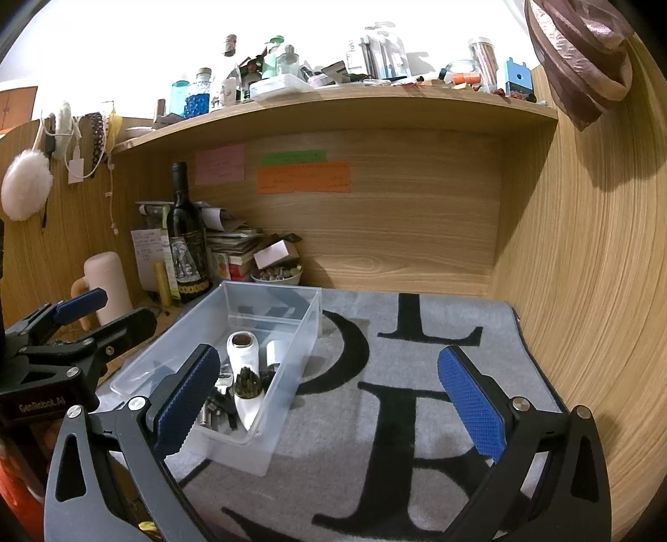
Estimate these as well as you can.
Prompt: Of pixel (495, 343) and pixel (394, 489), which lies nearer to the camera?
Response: Pixel (394, 489).

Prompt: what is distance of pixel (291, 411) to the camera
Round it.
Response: 25 cm from the camera.

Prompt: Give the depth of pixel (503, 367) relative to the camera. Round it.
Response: Roughly 29 cm from the viewpoint.

